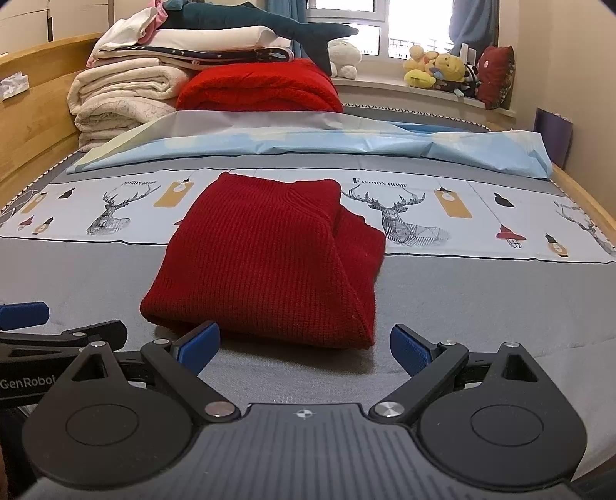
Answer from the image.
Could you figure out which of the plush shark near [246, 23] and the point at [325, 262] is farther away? the plush shark near [246, 23]
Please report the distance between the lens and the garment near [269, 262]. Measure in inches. 11.7 inches
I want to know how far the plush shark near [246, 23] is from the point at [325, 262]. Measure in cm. 111.2 centimeters
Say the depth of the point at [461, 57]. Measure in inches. 52.1 inches
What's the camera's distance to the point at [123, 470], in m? 0.033 meters
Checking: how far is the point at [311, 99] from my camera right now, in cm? 84.2 centimeters
